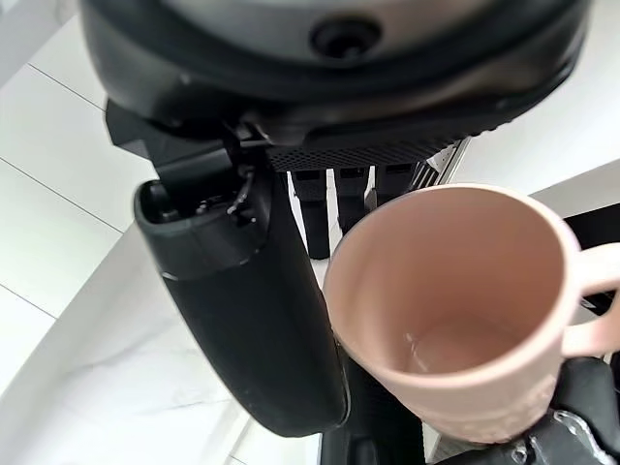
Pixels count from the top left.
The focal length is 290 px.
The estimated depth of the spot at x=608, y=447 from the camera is 11.1 cm.
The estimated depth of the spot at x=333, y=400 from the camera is 9.6 cm.
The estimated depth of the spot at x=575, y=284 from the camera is 8.2 cm.
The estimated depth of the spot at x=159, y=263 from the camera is 6.0 cm.
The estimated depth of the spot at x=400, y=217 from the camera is 12.0 cm.
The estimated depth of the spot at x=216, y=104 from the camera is 4.9 cm.
